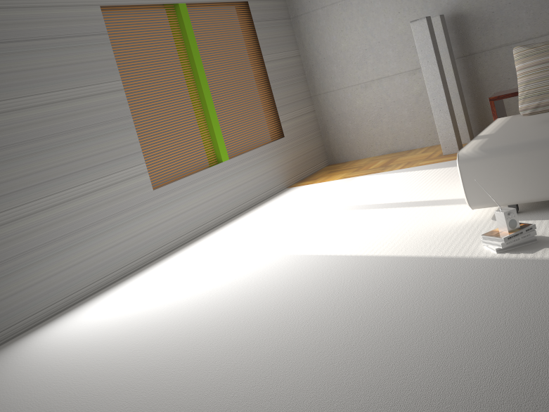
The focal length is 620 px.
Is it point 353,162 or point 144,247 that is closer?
point 144,247

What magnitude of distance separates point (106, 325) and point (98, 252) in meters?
1.23

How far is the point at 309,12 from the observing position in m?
9.04

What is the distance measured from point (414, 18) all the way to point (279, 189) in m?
2.95

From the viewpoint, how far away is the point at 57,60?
18.0 feet

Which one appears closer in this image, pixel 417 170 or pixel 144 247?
pixel 144 247

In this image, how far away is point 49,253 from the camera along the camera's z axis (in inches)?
205

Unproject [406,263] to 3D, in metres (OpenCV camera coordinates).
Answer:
(0.86, 0.37, 4.15)

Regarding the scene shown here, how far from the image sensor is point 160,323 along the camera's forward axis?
4264 mm

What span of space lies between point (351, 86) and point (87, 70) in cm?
442

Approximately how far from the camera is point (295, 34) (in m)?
9.26

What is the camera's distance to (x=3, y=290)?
4.81 metres

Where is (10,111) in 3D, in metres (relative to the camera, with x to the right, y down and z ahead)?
(-2.19, -0.78, 5.02)

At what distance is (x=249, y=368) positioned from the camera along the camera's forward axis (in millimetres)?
3203

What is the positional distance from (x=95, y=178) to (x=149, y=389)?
9.50 ft

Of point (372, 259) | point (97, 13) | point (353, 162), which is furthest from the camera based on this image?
point (353, 162)

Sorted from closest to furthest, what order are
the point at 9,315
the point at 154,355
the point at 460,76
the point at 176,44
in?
1. the point at 154,355
2. the point at 9,315
3. the point at 176,44
4. the point at 460,76

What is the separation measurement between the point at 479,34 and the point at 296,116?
269cm

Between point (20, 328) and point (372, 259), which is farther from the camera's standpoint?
point (20, 328)

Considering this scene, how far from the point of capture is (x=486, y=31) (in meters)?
7.94

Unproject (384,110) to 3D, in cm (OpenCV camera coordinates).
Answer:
(159, -138, 893)

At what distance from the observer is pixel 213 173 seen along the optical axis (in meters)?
7.19

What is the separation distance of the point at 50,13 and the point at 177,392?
3.88 metres
